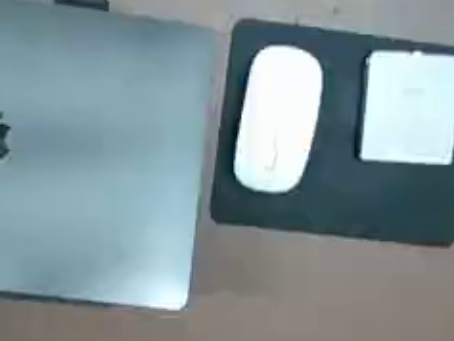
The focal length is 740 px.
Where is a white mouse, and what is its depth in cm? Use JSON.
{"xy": [282, 100], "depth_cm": 56.1}
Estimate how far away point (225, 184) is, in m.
0.596
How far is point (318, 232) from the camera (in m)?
0.609
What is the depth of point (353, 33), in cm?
57.6
